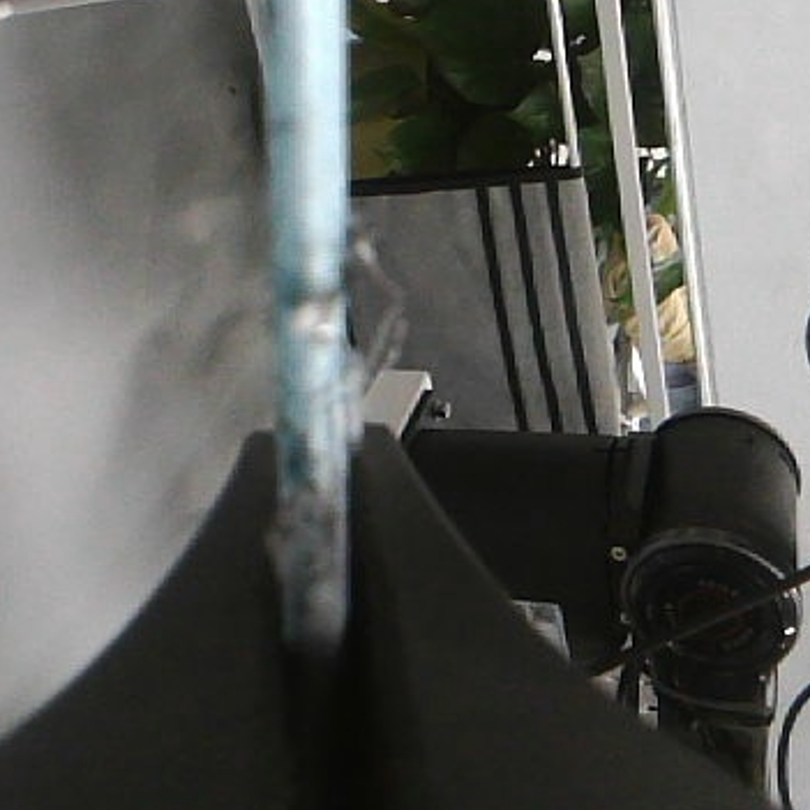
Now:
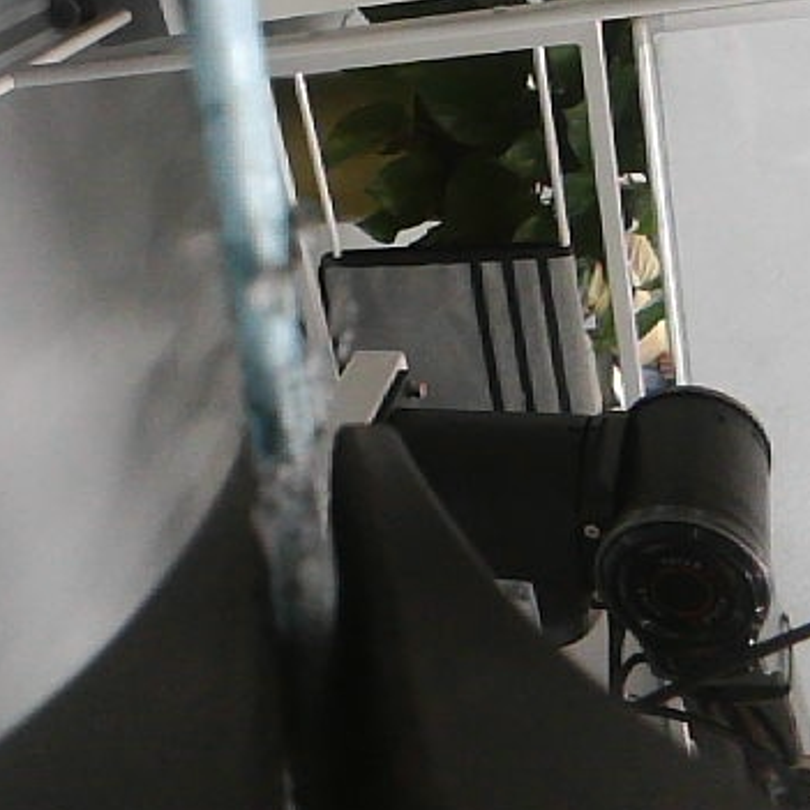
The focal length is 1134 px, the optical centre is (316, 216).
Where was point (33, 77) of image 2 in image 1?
[32, 4]
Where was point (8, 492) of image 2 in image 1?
out of view
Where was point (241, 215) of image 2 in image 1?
moved
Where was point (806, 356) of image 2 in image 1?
out of view
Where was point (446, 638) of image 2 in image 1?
on the gripper
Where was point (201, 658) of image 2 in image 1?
on the gripper
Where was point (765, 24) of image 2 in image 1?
out of view
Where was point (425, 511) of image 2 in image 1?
on the gripper
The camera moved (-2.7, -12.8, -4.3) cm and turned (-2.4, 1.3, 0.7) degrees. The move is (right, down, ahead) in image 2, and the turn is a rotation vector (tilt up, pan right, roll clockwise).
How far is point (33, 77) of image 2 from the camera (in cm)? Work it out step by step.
Same point in image 1: (32, 4)
Lens distortion: small
Without the rotation = (32, 4) rotated by (2.4, -1.3, -0.7) degrees = (-1, -43)
Shift in y = -43 - 77 = -120 px
Pixels from centre = -43 - 216 = -259 px
Depth = (focal length * move down - pixels from centre * move ahead) / shift = (1134 * (-12.8) - (-259) * (-4.3)) / (-120) = (-14515.2 - 1113.7) / (-120) = -15628.9 / (-120) = 130.2 cm
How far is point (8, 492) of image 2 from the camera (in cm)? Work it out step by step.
Same point in image 1: out of view, so can't triangulate
Depth: about 140.4 cm
